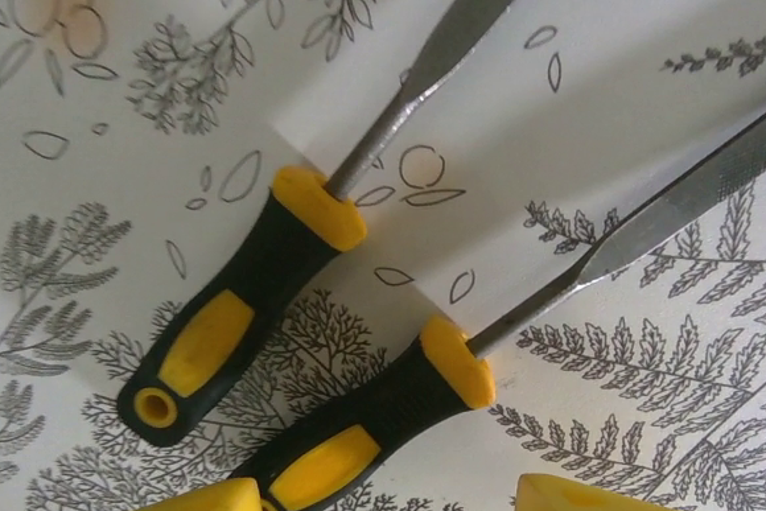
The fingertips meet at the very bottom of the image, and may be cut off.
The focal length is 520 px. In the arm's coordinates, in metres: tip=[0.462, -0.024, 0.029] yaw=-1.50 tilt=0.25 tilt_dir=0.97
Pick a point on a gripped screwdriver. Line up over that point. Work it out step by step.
Gripped screwdriver: pixel (309, 223)
Going straight down, the gripper lands at: (400, 463)
Gap right in the image: about -0.011 m
Gap up in the image: about 0.050 m
Image right, in the arm's axes = (cos(yaw), sin(yaw)) = (cos(-1.50), sin(-1.50)) = (0.071, -0.997)
Image up, in the arm's axes = (-sin(yaw), cos(yaw)) = (0.997, 0.071)
Move = gap right * image right + gap up * image up = -0.011 * (0.071, -0.997) + 0.050 * (0.997, 0.071) = (0.049, 0.015) m
Target = tip + move = (0.462, -0.024) + (0.049, 0.015) = (0.511, -0.009) m
Distance to move = sqrt(0.049^2 + 0.015^2) = 0.051 m
Lined up before the move (within 0.02 m)? 0.051 >= 0.02, so no
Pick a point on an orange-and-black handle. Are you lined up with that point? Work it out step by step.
Orange-and-black handle: pixel (336, 445)
Going straight down, the gripper lands at: (400, 463)
Gap right in the image: about -0.009 m
Gap up in the image: about 0.012 m
Image right, in the arm's axes = (cos(yaw), sin(yaw)) = (cos(-1.50), sin(-1.50)) = (0.071, -0.997)
Image up, in the arm's axes = (-sin(yaw), cos(yaw)) = (0.997, 0.071)
Move = gap right * image right + gap up * image up = -0.009 * (0.071, -0.997) + 0.012 * (0.997, 0.071) = (0.011, 0.010) m
Target = tip + move = (0.462, -0.024) + (0.011, 0.010) = (0.473, -0.014) m
Distance to move = sqrt(0.011^2 + 0.010^2) = 0.015 m
Lined up (within 0.02 m)? 0.015 < 0.02, so yes
